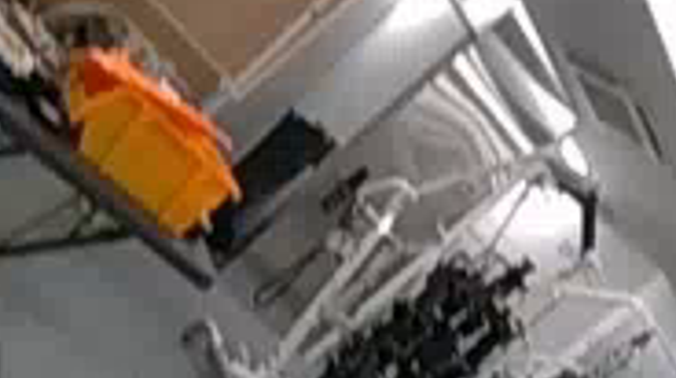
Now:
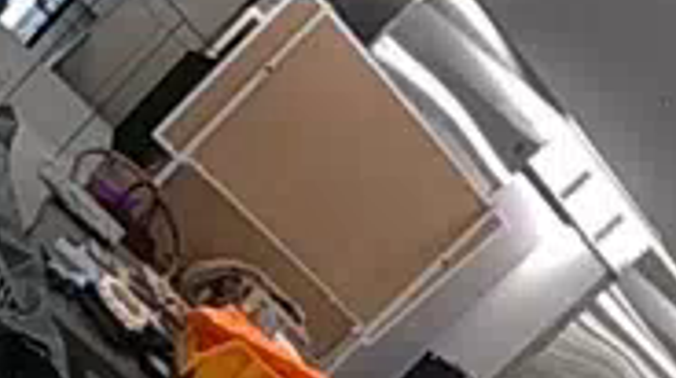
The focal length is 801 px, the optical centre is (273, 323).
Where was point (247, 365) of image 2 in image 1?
[138, 112]
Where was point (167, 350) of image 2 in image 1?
[55, 96]
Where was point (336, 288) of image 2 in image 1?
[202, 39]
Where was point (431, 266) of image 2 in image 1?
[301, 18]
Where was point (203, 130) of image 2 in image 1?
out of view
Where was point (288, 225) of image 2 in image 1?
out of view
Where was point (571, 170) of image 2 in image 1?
out of view
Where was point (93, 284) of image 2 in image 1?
out of view
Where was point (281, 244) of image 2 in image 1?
out of view
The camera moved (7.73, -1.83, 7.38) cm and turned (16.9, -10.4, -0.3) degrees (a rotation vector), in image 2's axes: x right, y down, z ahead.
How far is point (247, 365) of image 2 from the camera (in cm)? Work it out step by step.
Same point in image 1: (138, 112)
Lens distortion: small
Without the rotation = (138, 112) rotated by (-16.9, 10.4, 0.3) degrees = (288, 354)
Parallax in x = 288 - 247 = 41 px
Pixels from centre = 288 - 273 = 15 px
Depth = (focal length * move right - pixels from centre * move ahead) / parallax = (801 * 7.73 - 15 * 7.38) / 41 = (6191.73 - 110.7) / 41 = 6081.03 / 41 = 148.3 cm
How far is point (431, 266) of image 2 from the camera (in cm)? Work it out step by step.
Same point in image 1: (301, 18)
Lens distortion: small
Without the rotation = (301, 18) rotated by (-16.9, 10.4, 0.3) degrees = (444, 265)
Parallax in x = 444 - 431 = 13 px
Pixels from centre = 444 - 273 = 171 px
Depth = (focal length * move right - pixels from centre * move ahead) / parallax = (801 * 7.73 - 171 * 7.38) / 13 = (6191.73 - 1261.98) / 13 = 4929.75 / 13 = 379.2 cm
